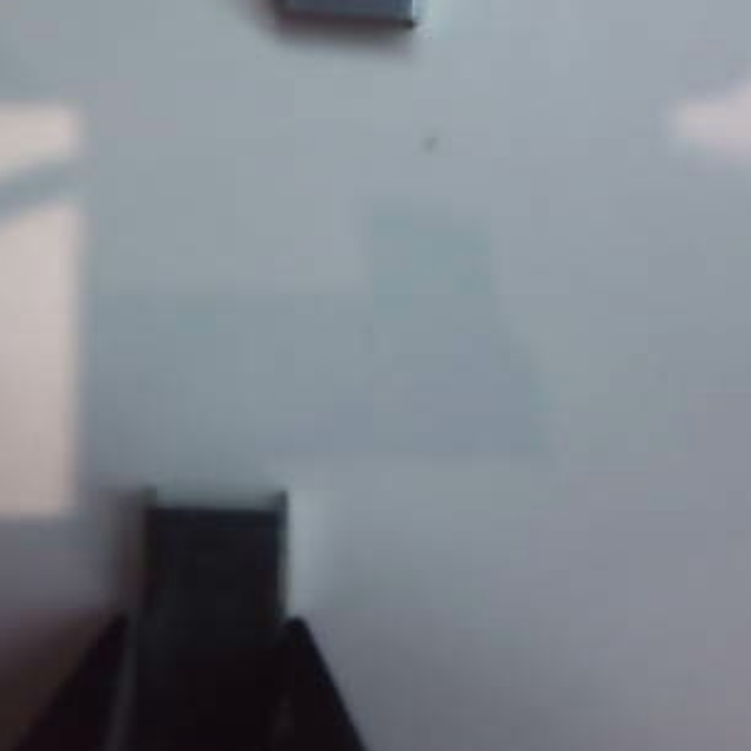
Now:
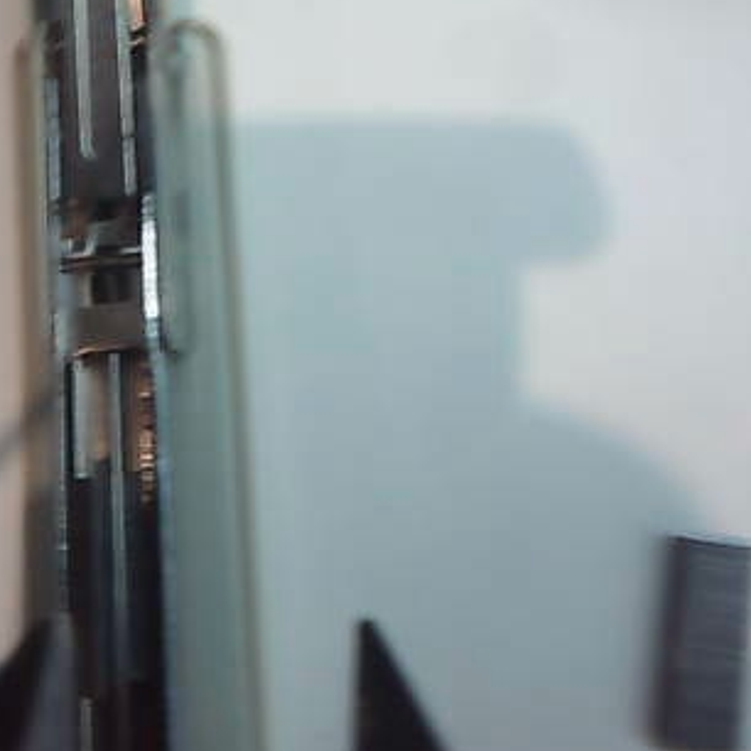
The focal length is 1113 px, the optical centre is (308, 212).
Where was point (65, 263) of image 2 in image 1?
out of view
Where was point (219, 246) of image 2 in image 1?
out of view
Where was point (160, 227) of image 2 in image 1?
out of view
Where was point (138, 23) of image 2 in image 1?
out of view
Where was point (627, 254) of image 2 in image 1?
out of view
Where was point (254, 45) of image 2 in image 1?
out of view
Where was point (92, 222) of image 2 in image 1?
out of view
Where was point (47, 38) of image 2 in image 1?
out of view
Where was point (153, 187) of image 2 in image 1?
out of view
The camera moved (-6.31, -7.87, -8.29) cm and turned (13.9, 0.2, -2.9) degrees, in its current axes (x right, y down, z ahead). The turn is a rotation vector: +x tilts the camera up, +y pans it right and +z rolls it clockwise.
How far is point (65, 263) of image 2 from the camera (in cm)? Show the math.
In image 1: out of view, so can't triangulate
Depth by eye: about 16.3 cm
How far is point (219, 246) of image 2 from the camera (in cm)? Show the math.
In image 1: out of view, so can't triangulate
Depth by eye: about 18.8 cm
